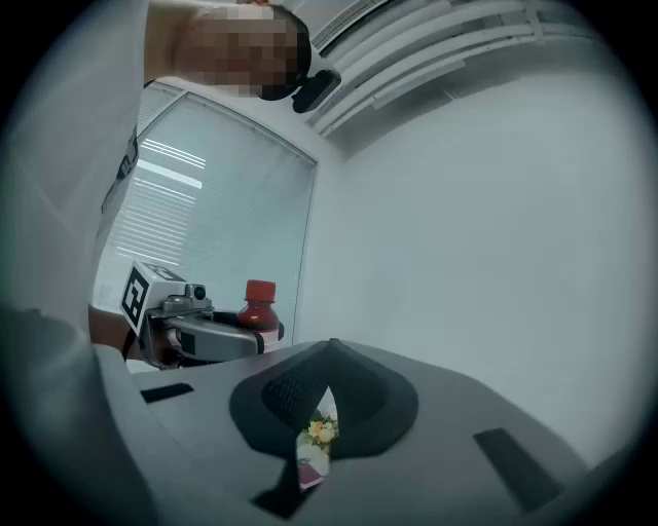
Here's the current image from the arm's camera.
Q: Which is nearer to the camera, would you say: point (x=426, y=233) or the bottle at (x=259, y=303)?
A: The bottle at (x=259, y=303) is closer to the camera.
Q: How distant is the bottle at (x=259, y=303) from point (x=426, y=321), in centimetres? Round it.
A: I'd say 64 centimetres.
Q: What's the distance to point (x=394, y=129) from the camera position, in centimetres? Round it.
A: Roughly 87 centimetres.
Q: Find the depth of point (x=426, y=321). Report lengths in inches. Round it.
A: 21 inches or so.
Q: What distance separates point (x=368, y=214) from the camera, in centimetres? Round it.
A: Roughly 90 centimetres.
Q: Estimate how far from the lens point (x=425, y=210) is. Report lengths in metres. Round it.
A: I'd estimate 0.64 metres.
